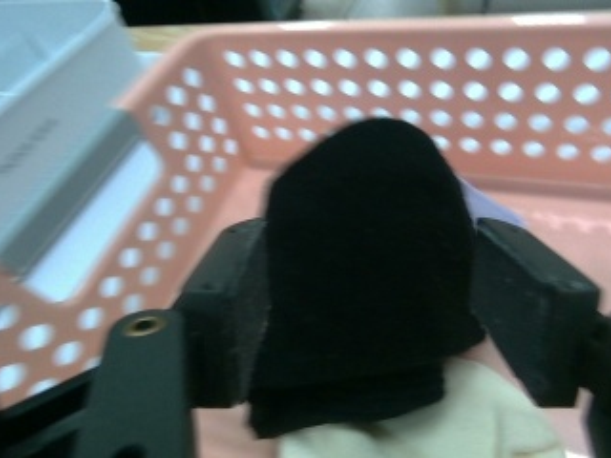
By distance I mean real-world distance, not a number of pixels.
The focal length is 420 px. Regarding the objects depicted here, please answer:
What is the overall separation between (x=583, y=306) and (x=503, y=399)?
84 mm

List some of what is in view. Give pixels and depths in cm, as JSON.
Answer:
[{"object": "black sock", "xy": [363, 258], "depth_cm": 16.7}]

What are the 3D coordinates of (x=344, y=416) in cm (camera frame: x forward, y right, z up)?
(13.6, 1.3, -6.2)

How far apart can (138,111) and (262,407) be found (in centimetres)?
13.6

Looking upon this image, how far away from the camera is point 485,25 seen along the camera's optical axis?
6.37 inches

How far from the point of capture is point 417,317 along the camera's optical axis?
158mm

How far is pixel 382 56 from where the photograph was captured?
186 millimetres

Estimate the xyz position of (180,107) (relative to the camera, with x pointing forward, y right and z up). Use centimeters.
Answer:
(21.0, -6.1, 6.0)

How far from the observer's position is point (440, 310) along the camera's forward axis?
0.158 m

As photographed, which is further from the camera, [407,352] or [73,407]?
[407,352]

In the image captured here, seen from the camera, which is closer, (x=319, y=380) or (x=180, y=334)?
(x=180, y=334)

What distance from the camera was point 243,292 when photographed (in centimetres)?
7.9

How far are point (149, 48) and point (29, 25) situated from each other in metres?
0.122

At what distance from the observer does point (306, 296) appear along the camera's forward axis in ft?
0.543

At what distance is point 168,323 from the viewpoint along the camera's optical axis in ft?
0.231

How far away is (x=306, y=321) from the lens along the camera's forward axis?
16.2 centimetres

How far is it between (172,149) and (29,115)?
0.296ft

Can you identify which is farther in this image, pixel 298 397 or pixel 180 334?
pixel 298 397
